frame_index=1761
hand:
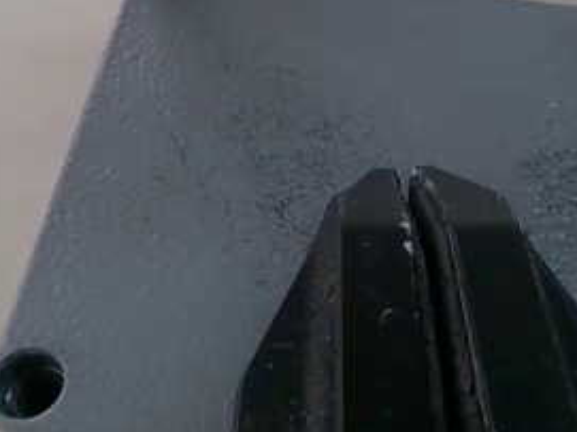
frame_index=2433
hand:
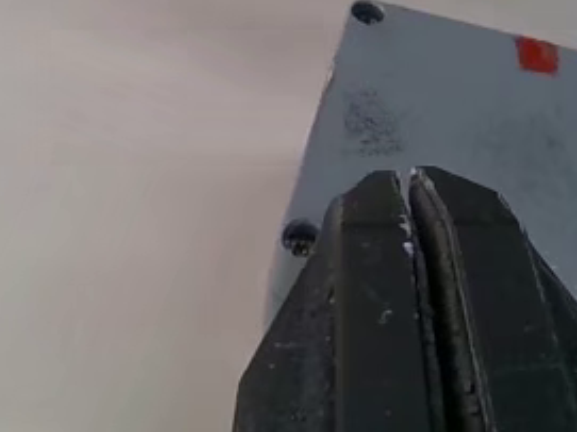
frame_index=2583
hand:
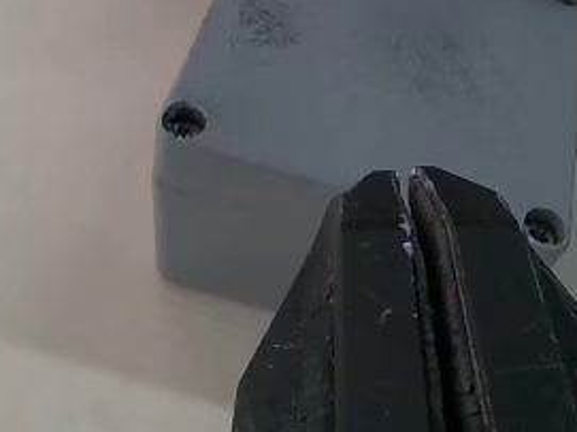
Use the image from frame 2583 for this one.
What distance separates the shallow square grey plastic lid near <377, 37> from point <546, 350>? 9.6 centimeters
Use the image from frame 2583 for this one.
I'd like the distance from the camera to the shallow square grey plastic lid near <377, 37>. 14.9 centimeters
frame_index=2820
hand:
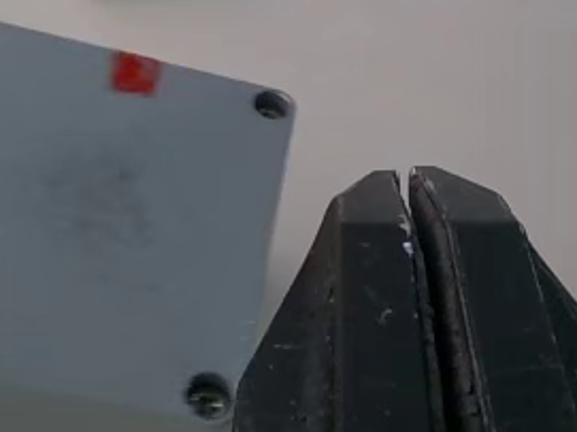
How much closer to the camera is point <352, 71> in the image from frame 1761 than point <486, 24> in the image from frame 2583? 4.4 centimeters
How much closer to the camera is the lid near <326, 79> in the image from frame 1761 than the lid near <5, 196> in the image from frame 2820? 2.1 centimeters
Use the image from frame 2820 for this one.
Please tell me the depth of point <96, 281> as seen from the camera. 12.4 centimeters
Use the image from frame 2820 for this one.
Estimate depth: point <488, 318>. 6.6 centimeters
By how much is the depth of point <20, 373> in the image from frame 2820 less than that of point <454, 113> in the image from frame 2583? 2.8 centimeters
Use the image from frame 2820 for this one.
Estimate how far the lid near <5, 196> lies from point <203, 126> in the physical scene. 3.5 centimeters
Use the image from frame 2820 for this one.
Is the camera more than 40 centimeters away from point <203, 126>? No
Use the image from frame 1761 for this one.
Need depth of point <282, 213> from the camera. 9.9 centimeters
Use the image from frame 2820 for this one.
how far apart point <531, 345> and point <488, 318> 0.4 centimeters
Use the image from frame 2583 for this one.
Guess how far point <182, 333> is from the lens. 16.4 centimeters
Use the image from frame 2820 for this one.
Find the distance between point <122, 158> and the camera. 13.8 centimeters
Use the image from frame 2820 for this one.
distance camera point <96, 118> 14.2 centimeters
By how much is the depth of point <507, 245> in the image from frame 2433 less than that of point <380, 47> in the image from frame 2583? 7.6 centimeters
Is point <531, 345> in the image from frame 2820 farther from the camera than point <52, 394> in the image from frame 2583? No
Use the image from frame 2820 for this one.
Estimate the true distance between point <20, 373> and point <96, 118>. 4.6 centimeters
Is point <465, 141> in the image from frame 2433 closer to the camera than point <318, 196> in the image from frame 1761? No
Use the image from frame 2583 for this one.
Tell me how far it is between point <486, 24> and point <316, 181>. 4.9 centimeters
